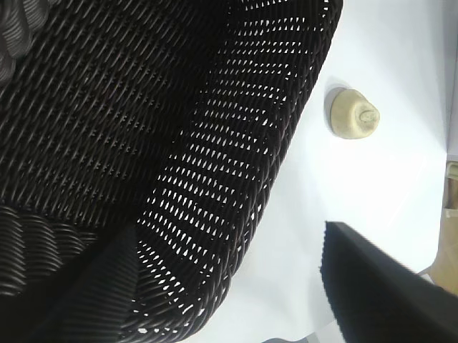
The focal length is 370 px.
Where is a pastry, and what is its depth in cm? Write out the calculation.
Pixel: (351, 113)
Opposite edges: (333, 101), (370, 134)
Apparent size = sqrt((370 - 333)**2 + (134 - 101)**2) = 50 px
Real size ~ 5.8 cm
Distance from the camera = focal length * real size / apparent size = 370 * 5.8 / 50 = 42.9 cm
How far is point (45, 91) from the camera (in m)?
0.27
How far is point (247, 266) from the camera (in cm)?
40.4
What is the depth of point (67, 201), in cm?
28.1
